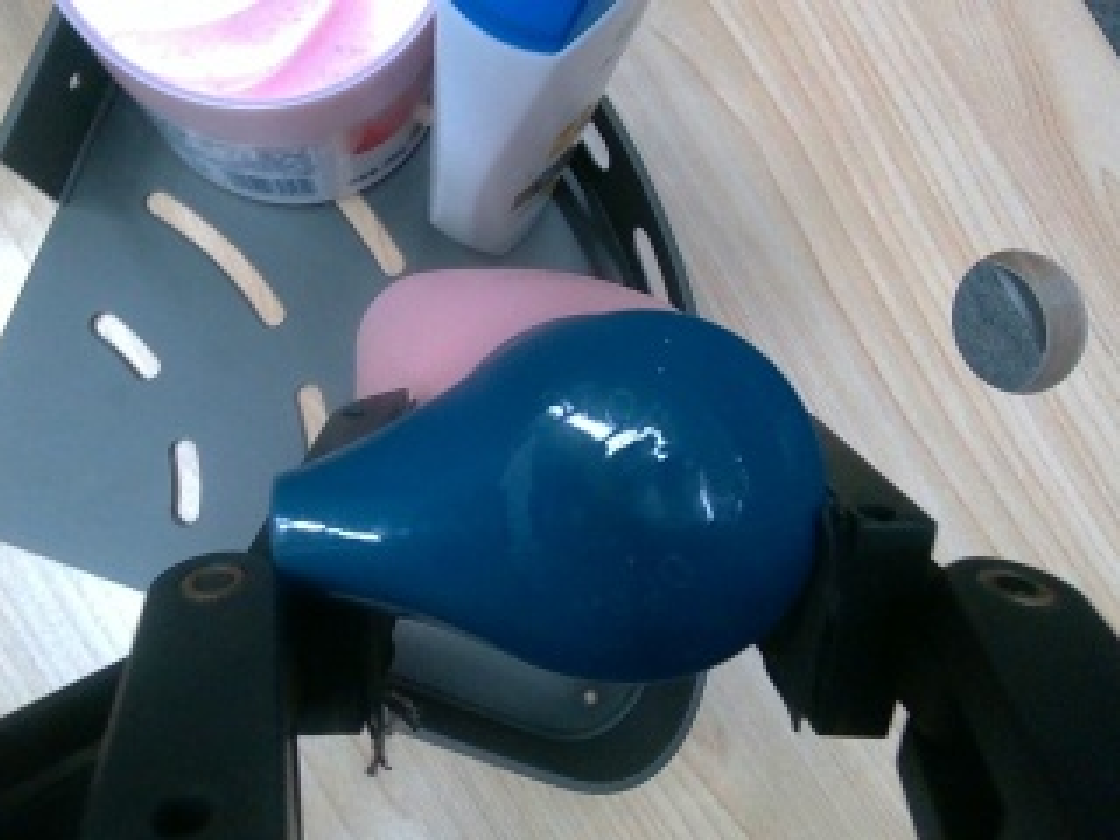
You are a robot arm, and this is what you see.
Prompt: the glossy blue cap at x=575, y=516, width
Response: 1.8 inches

